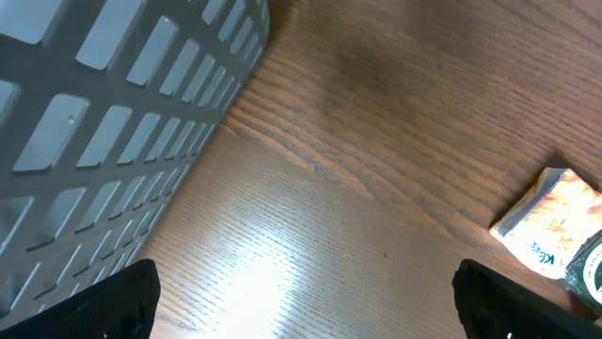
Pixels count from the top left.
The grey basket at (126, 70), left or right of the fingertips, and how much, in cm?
5.9 to the left
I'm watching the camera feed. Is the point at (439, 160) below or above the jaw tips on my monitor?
above
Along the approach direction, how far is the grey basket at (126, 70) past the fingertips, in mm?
36
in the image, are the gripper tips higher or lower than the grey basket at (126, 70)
lower
